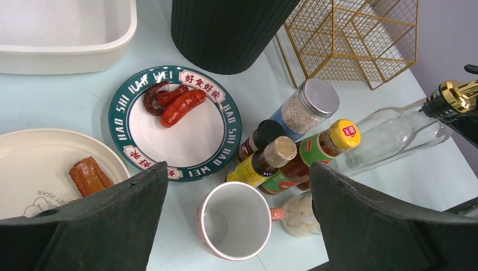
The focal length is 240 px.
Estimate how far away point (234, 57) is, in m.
0.43
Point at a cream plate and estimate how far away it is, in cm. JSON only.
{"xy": [34, 163], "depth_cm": 29.2}
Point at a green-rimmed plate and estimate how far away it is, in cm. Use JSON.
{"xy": [120, 121], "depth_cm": 34.4}
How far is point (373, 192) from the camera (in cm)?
9.3
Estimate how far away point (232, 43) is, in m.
0.39
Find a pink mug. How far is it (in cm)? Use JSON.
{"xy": [234, 221], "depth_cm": 32.9}
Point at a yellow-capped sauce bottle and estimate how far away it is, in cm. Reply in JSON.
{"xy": [343, 134], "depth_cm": 24.7}
